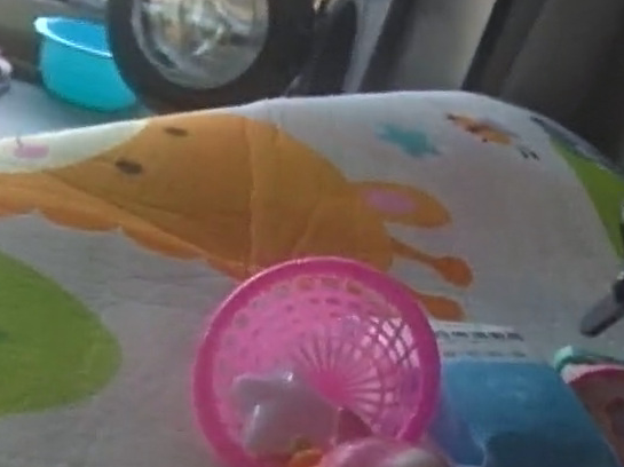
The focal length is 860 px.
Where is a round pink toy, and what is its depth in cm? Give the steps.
Position in the image: (322, 351)
Edges: (194, 409), (429, 323)
Size in pixels = √((429 - 194)² + (409 - 323)²) = 250 px
Actual size ≈ 8.4 cm
Distance = focal length × actual size / size in pixels = 860 × 8.4 / 250 = 28.9 cm
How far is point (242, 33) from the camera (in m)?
1.796
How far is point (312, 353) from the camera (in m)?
0.291
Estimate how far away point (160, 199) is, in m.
0.438
